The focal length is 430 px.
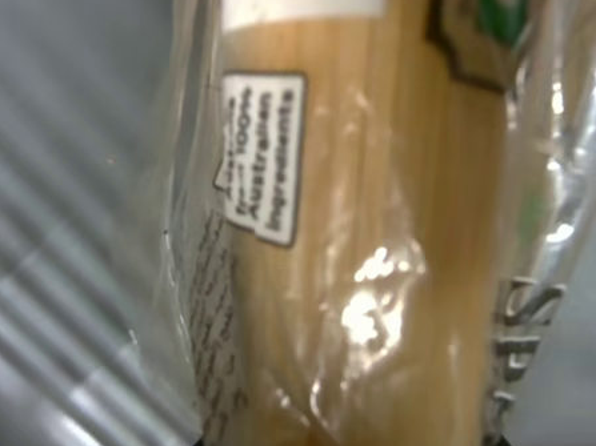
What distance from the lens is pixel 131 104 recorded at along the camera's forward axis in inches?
4.37

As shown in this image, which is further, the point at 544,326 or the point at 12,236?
the point at 12,236

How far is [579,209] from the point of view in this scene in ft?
0.319

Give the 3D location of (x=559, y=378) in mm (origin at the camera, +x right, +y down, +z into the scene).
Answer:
(71, 42, 110)

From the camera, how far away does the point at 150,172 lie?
0.378 feet

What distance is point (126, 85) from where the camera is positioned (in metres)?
0.110

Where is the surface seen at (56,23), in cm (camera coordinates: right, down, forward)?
(-5.7, -4.7, 10.8)

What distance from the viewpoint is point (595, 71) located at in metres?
0.091

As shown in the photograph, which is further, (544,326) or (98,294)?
(98,294)

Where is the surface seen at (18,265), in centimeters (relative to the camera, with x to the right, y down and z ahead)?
(-7.9, 1.2, 13.1)

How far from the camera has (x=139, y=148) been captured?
114mm

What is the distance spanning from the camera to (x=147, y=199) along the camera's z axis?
4.62 inches

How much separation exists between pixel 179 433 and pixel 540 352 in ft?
0.359

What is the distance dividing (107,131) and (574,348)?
133mm

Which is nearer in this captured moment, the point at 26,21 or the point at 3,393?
the point at 26,21

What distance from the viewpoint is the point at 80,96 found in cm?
11.3

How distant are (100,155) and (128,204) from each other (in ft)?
0.046

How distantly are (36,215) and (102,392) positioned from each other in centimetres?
5.7

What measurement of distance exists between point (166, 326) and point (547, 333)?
0.345 ft

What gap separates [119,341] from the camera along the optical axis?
132mm
